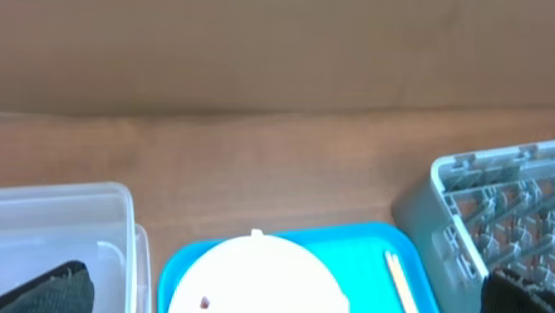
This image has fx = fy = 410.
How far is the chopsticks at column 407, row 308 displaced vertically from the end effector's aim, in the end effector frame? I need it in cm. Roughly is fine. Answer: down 30
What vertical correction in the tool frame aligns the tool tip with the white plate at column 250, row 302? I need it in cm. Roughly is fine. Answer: down 28
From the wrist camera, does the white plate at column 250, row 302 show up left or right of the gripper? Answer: left
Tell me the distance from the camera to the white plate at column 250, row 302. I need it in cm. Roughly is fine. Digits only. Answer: 44
